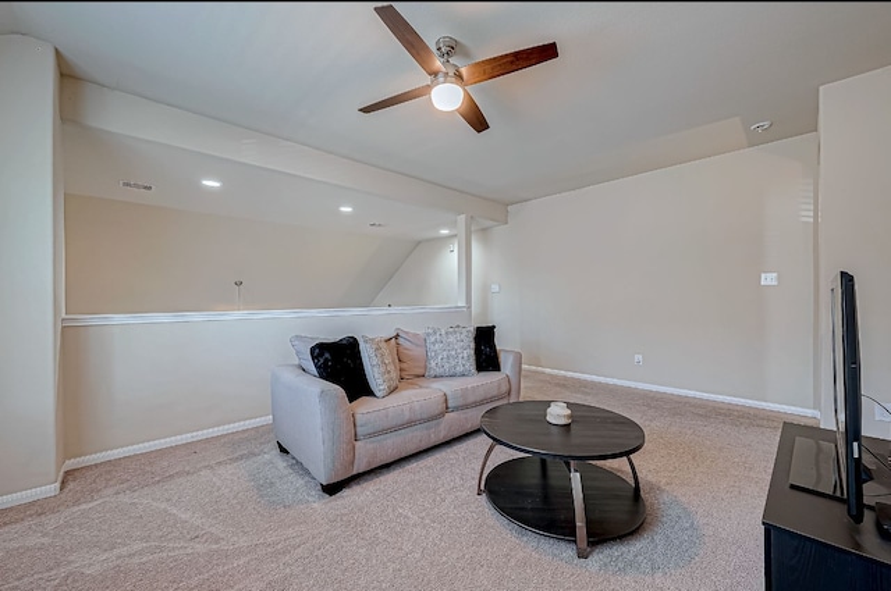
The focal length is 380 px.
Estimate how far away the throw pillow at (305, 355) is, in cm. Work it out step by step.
Edge pixels: (314, 336), (314, 376)
Real span ≈ 27.0 cm
Apparent span = 376 − 336 = 40 px
Distance = focal length × real span / apparent span = 380 × 27.0 / 40 = 256.5 cm
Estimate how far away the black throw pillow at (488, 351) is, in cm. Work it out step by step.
Edge pixels: (484, 325), (488, 371)
Real span ≈ 38.5 cm
Apparent span = √((488 − 484)² + (371 − 325)²) = 46 px
Distance = focal length × real span / apparent span = 380 × 38.5 / 46 = 318.0 cm
